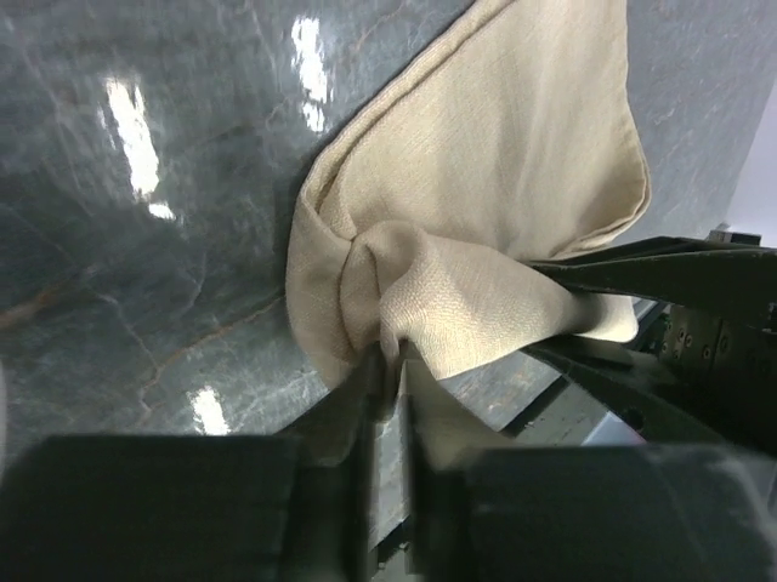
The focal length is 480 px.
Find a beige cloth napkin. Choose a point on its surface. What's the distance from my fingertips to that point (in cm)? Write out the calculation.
Where the fingertips would meet: pixel (390, 352), depth ≈ 14.9 cm
Beige cloth napkin: pixel (494, 158), depth ≈ 19.2 cm
Forward = object depth - fingertip depth = 19.2 - 14.9 = 4.3 cm
Right of the fingertips ≈ 4.2 cm
Down from the fingertips ≈ -7.3 cm
Total distance = √(forward² + right² + down²) = √(4.3² + 4.2² + (-7.3)²) = 9.5 cm
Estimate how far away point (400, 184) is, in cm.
16.0
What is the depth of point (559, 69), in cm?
20.2
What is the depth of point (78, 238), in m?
0.098
